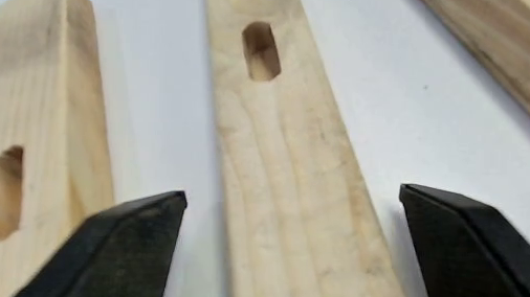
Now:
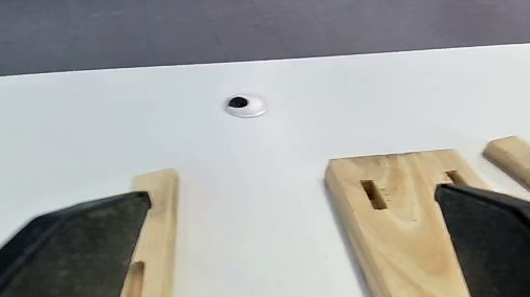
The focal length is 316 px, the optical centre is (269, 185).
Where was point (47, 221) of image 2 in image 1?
on the gripper
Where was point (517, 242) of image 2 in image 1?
on the gripper
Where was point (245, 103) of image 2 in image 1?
out of view
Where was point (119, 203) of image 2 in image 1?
on the gripper
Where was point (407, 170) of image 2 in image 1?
out of view
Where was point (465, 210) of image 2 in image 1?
on the gripper
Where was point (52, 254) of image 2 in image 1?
on the gripper
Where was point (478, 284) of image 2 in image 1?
on the gripper
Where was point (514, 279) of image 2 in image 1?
on the gripper
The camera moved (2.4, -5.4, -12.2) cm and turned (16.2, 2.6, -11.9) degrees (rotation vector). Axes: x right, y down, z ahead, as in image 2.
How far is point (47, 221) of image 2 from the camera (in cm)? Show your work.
In image 1: it moves with the camera, so can't triangulate
Depth by eye ≈ 6.4 cm
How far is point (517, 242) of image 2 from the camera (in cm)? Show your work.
In image 1: it moves with the camera, so can't triangulate
Depth by eye ≈ 6.5 cm
